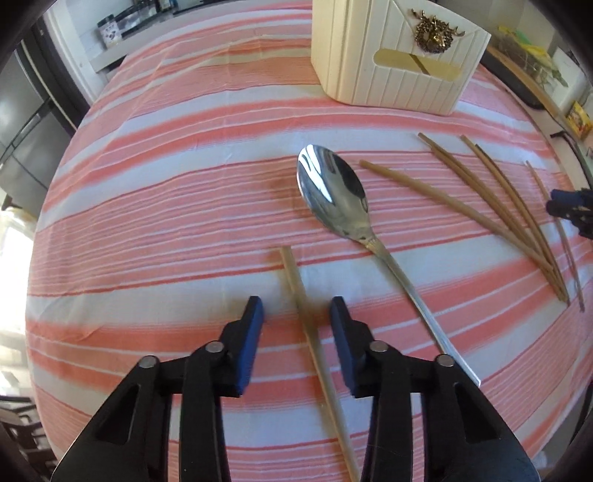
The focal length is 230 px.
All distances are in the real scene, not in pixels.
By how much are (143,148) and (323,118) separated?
168 mm

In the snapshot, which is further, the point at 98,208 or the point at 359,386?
the point at 98,208

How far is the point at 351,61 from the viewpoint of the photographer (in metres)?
0.140

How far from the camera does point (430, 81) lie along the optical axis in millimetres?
145

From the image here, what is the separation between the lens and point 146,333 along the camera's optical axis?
11.6 cm

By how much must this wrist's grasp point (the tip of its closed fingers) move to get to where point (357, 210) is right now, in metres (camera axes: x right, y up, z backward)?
(0.038, 0.056, -0.002)

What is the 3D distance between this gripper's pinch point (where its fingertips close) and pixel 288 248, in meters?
0.033

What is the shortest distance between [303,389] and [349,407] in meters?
0.029

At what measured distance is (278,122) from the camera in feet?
0.564

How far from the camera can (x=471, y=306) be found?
0.119 m

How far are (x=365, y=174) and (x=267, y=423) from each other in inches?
6.80

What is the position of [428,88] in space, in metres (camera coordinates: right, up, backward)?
(0.130, 0.152, -0.154)

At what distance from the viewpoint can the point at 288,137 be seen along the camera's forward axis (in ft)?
0.542

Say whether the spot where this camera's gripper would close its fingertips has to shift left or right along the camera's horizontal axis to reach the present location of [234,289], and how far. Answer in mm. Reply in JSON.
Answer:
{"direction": "left", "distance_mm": 35}

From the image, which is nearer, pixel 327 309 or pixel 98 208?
pixel 327 309

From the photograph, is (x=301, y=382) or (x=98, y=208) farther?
(x=98, y=208)

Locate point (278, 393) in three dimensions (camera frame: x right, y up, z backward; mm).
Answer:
(-9, -81, -106)

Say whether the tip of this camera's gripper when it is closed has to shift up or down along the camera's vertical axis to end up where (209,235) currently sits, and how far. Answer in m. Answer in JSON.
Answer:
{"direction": "up", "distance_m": 0.041}

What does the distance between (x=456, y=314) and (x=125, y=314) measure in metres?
0.221

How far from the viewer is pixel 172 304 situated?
12.3 centimetres

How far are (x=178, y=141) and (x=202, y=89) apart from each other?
8.4 cm

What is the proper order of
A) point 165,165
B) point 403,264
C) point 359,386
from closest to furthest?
point 359,386 < point 403,264 < point 165,165

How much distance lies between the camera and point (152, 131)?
17.5 centimetres

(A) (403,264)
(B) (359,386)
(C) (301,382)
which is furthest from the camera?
(A) (403,264)

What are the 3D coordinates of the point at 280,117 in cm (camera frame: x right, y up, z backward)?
(-1.2, 10.9, -17.4)

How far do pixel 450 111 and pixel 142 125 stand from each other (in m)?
0.338

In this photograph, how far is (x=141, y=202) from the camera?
149mm
